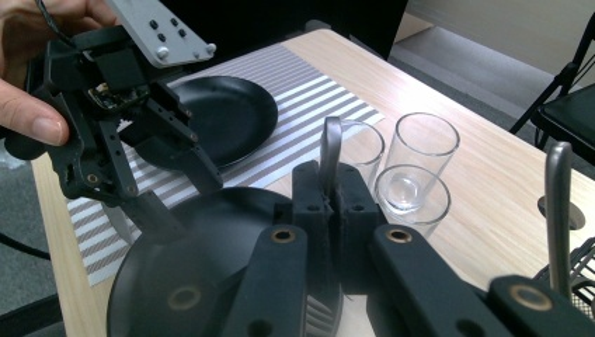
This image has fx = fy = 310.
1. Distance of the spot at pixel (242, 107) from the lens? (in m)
approximately 0.488m
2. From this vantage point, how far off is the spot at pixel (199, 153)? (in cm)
approximately 24.6cm
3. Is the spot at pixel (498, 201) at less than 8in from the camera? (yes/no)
no
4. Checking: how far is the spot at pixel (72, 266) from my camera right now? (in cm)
approximately 32.8cm
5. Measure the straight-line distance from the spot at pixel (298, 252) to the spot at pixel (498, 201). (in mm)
approximately 405mm
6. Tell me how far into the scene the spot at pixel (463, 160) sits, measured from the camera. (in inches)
approximately 16.7in
